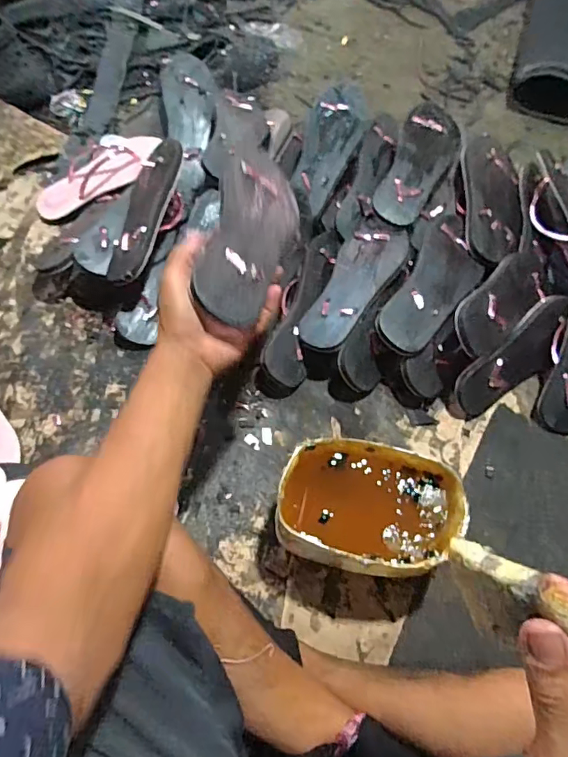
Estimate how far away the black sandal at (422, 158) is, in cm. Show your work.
Edges: (443, 110), (393, 226)
True size: about 19.4 cm
Size in pixels = sqrt((443 - 393)^2 + (226 - 110)^2) = 126 px
Focal length: about 490 px
Depth = focal length * true size / size in pixels = 490 * 19.4 / 126 = 75.4 cm
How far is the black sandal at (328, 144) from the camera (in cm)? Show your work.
Edges: (359, 90), (299, 209)
True size: about 21.0 cm
Size in pixels = sqrt((359 - 299)^2 + (209 - 90)^2) = 133 px
Depth = focal length * true size / size in pixels = 490 * 21.0 / 133 = 77.4 cm
